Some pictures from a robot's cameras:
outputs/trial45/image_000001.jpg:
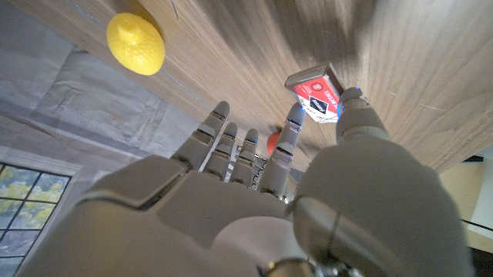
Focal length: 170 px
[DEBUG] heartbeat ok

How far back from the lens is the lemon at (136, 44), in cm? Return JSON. {"value_cm": 19.0}
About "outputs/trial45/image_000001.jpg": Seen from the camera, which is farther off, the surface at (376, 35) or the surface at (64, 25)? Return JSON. {"value": "surface at (64, 25)"}
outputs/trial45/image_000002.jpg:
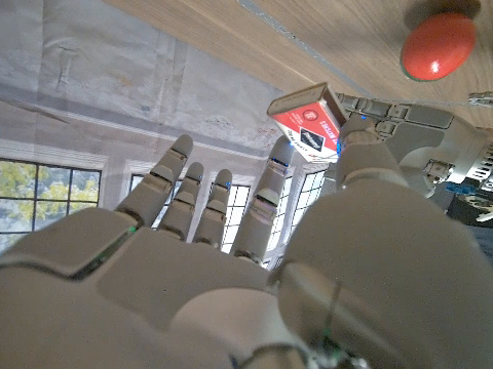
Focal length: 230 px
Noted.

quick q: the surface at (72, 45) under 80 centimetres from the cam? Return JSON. {"value": true}
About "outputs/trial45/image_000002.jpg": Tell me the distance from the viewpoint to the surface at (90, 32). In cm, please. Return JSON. {"value_cm": 40.1}
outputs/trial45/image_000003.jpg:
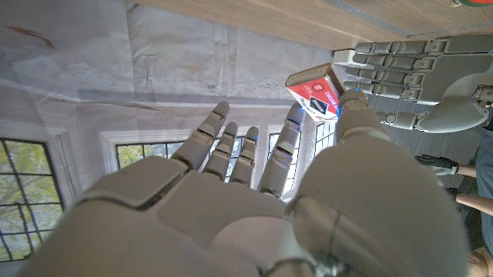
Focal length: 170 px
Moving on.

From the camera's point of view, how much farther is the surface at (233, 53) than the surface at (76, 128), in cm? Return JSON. {"value_cm": 13.1}
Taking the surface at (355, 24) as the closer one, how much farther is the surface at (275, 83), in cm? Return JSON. {"value_cm": 18.1}
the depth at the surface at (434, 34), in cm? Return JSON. {"value_cm": 45.6}
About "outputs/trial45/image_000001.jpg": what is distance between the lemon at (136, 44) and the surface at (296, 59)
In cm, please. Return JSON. {"value_cm": 17.6}
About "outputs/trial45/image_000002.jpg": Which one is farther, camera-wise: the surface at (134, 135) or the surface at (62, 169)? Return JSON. {"value": "surface at (134, 135)"}
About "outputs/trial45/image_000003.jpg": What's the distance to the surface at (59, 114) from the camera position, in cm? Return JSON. {"value_cm": 35.4}
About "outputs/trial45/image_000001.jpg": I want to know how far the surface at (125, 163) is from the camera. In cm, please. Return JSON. {"value_cm": 54.8}
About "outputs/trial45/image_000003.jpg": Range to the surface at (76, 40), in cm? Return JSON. {"value_cm": 34.0}
